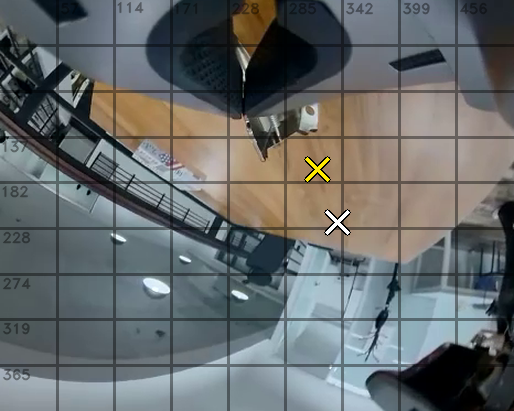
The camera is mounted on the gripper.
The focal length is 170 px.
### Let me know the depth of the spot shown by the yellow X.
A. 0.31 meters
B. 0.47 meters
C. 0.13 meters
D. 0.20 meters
A.

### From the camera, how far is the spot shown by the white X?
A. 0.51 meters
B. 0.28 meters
A.

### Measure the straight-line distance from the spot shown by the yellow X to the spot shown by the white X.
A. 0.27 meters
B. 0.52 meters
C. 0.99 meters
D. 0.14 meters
A.

